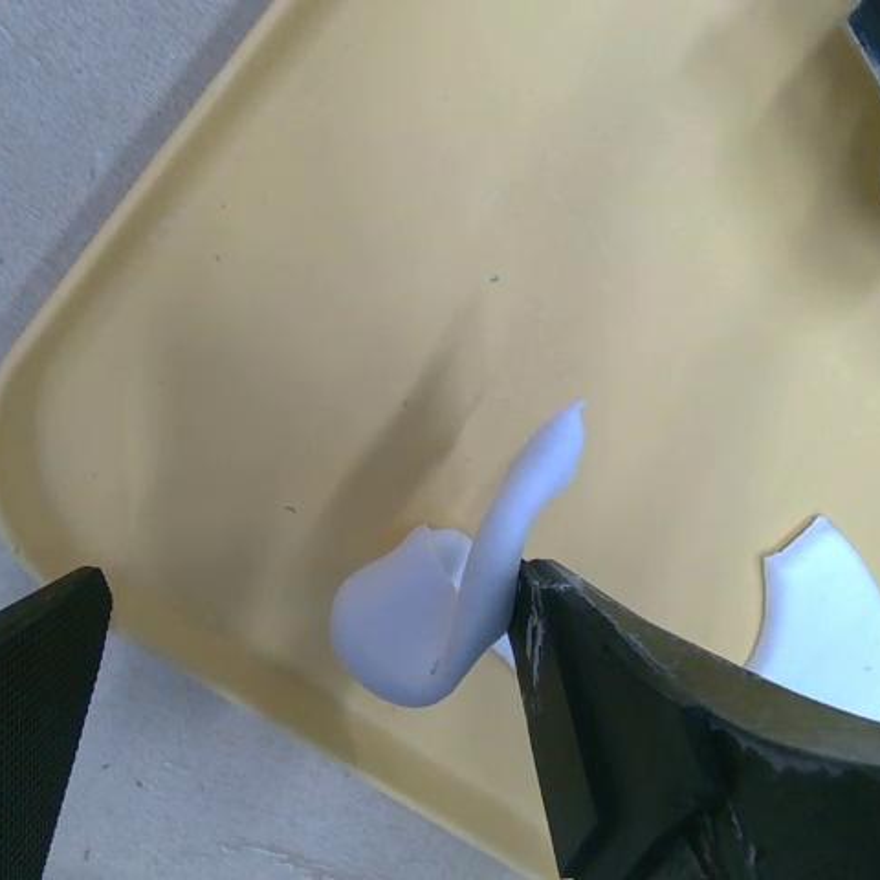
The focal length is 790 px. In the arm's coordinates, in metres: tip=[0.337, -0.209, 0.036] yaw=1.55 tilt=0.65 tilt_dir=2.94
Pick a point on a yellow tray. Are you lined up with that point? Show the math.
Yellow tray: at (495, 209)
Going straight down, the gripper lands at: (307, 535)
Error right in the image ≈ 0.040 m
Error up in the image ≈ 0.069 m
Image right, in the arm's axes = (cos(yaw), sin(yaw)) = (cos(1.55), sin(1.55)) = (0.021, 1.000)
Image up, in the arm's axes = (-sin(yaw), cos(yaw)) = (-1.000, 0.021)
Move = error right · image right + error up · image up = 0.040 · (0.021, 1.000) + 0.069 · (-1.000, 0.021) = (-0.068, 0.041) m
Target = tip + move = (0.337, -0.209) + (-0.068, 0.041) = (0.269, -0.168) m
Distance to move = √((-0.068)² + 0.041²) = 0.079 m
Lined up (within 0.02 m)? 0.079 ≥ 0.02, so no
